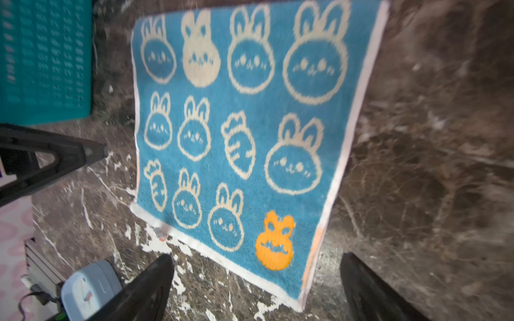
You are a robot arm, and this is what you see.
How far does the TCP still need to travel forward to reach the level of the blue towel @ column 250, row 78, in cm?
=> 12.6 centimeters
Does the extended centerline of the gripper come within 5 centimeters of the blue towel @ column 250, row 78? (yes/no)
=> no
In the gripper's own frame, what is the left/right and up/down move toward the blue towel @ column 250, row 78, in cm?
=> left 0.3 centimeters / up 7.6 centimeters
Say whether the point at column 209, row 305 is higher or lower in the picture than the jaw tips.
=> lower
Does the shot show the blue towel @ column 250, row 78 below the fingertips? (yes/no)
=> no
